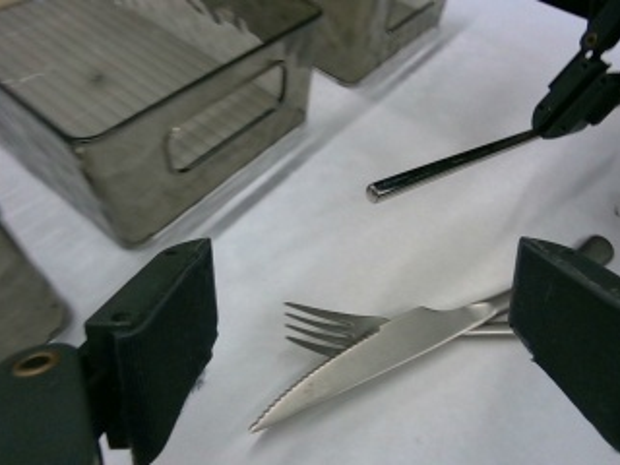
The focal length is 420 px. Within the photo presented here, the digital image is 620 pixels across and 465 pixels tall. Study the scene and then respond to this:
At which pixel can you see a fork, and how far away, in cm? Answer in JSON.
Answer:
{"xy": [332, 326], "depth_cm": 20.2}

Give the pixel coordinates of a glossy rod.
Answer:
(448, 163)

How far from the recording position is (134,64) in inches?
12.08

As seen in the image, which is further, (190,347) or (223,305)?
(223,305)

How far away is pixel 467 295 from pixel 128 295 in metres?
0.189

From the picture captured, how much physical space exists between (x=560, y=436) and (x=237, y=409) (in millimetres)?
146

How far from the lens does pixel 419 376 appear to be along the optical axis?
7.66 inches

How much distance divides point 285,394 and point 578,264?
13.0 cm

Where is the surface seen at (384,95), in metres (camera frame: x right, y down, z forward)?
(0.057, -0.104, 0.317)

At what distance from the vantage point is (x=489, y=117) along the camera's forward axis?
31.4cm

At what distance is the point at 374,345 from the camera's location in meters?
0.191

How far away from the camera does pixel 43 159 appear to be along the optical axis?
206 mm

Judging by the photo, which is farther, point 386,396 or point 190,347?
point 386,396

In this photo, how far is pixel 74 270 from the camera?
8.37 inches

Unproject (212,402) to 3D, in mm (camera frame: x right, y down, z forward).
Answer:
(-42, 73, 182)

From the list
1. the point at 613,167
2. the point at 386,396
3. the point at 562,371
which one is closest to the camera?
the point at 562,371

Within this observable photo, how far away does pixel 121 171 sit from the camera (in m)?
0.180

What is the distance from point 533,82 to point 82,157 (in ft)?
1.137

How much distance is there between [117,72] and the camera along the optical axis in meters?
0.300

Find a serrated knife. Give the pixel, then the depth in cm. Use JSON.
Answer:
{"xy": [374, 353], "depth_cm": 19.0}
